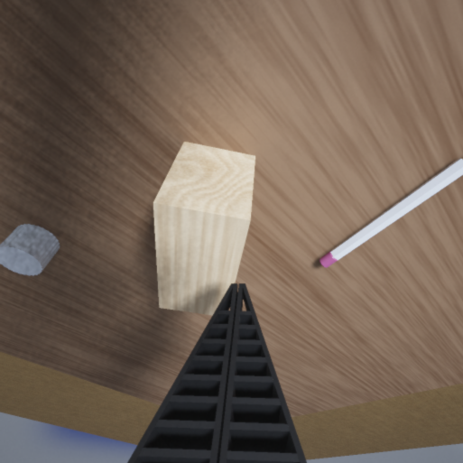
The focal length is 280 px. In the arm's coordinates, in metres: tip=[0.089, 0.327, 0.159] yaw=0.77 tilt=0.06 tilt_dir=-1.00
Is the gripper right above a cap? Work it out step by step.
Cap: at (28, 249)
Where the gripper would land: (248, 189)
Error right in the picture: about -0.164 m
Error up in the picture: about -0.041 m
Picture right, in the arm's axes = (cos(yaw), sin(yaw)) = (cos(0.77), sin(0.77)) = (0.718, 0.696)
Picture up, in the arm's axes = (-sin(yaw), cos(yaw)) = (-0.696, 0.718)
Move = error right * picture right + error up * picture up = -0.164 * (0.718, 0.696) + (-0.041) * (-0.696, 0.718) = (-0.089, -0.144) m
New position = tip + move = (0.089, 0.327) + (-0.089, -0.144) = (0.000, 0.183) m
Length of the move = sqrt((-0.089)^2 + (-0.144)^2) = 0.169 m
Lined up (within 0.02 m)? 0.169 >= 0.02, so no
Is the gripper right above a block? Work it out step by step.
Block: at (201, 226)
Where the gripper would land: (248, 189)
Error right in the picture: about -0.018 m
Error up in the picture: about 0.020 m, ignoring height (the point only appears below the landing spot because of the viewpoint)
Picture right, in the arm's axes = (cos(yaw), sin(yaw)) = (cos(0.77), sin(0.77)) = (0.718, 0.696)
Picture up, in the arm's axes = (-sin(yaw), cos(yaw)) = (-0.696, 0.718)
Move = error right * picture right + error up * picture up = -0.018 * (0.718, 0.696) + 0.020 * (-0.696, 0.718) = (-0.027, 0.002) m
New position = tip + move = (0.089, 0.327) + (-0.027, 0.002) = (0.062, 0.329) m
Length of the move = sqrt((-0.027)^2 + 0.002^2) = 0.027 m
Lined up (within 0.02 m)? 0.027 >= 0.02, so no
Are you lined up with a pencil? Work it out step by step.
Pencil: at (405, 205)
Where the gripper would land: (248, 189)
Error right in the picture: about 0.105 m
Error up in the picture: about -0.005 m
Picture right, in the arm's axes = (cos(yaw), sin(yaw)) = (cos(0.77), sin(0.77)) = (0.718, 0.696)
Picture up, in the arm's axes = (-sin(yaw), cos(yaw)) = (-0.696, 0.718)
Move = error right * picture right + error up * picture up = 0.105 * (0.718, 0.696) + (-0.005) * (-0.696, 0.718) = (0.079, 0.069) m
New position = tip + move = (0.089, 0.327) + (0.079, 0.069) = (0.168, 0.396) m
Length of the move = sqrt(0.079^2 + 0.069^2) = 0.105 m
Lined up (within 0.02 m)? 0.105 >= 0.02, so no
